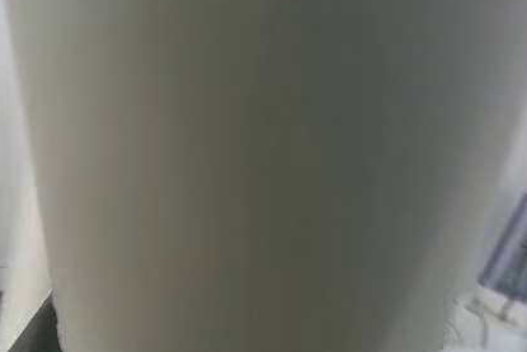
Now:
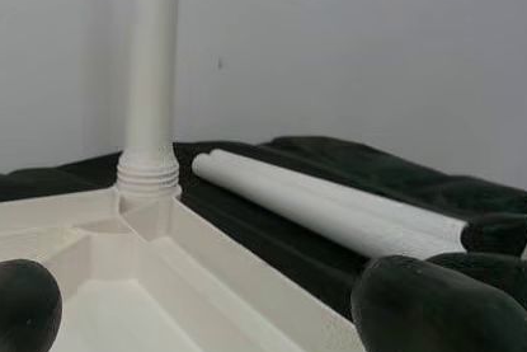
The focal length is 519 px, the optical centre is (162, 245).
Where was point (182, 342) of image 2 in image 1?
out of view
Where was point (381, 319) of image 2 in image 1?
on the gripper
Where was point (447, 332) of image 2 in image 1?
on the gripper
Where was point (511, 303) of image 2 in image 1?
on the gripper
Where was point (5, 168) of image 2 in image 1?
out of view
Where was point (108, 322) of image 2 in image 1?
out of view
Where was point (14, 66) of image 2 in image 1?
out of view
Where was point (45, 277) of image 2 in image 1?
on the gripper
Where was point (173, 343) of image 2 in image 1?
out of view
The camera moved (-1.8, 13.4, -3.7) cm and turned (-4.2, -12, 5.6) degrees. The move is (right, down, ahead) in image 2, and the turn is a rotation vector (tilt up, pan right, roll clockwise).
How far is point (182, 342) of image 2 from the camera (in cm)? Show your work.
In image 1: out of view, so can't triangulate
Depth by eye ≈ 32.3 cm
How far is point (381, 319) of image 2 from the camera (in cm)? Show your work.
In image 1: it moves with the camera, so can't triangulate
Depth by eye ≈ 9.1 cm
